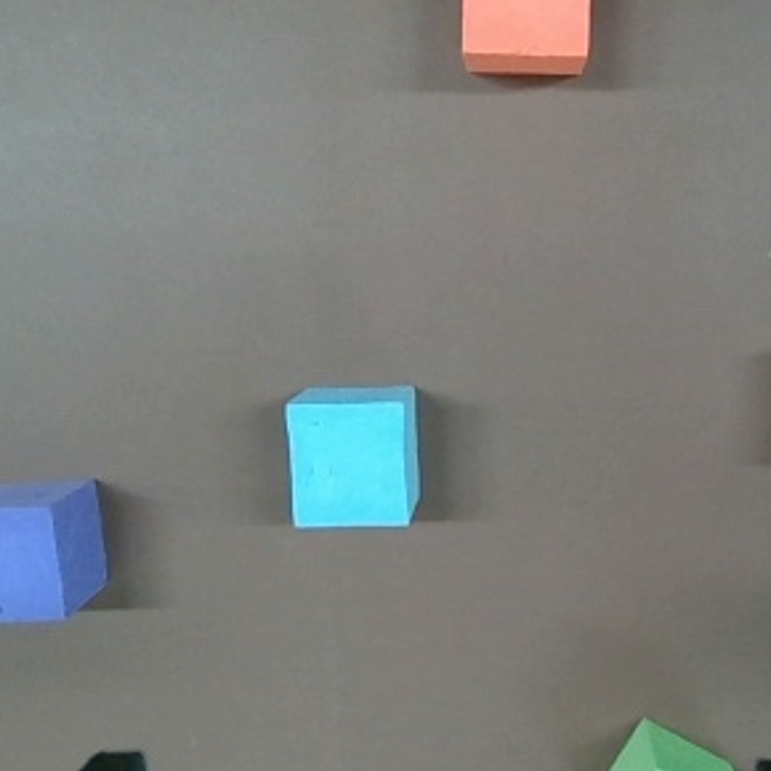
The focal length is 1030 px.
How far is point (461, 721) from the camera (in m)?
0.594
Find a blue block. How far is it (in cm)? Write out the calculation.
Location: (22, 556)
Opposite edges: (15, 484), (23, 619)
Size in pixels = √((23 − 15)² + (619 − 484)²) = 135 px
Physical size ≈ 7.3 cm
Distance from the camera = focal length × physical size ÷ size in pixels = 1030 × 7.3 ÷ 135 = 55.7 cm
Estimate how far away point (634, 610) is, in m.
0.583
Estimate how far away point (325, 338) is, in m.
0.558
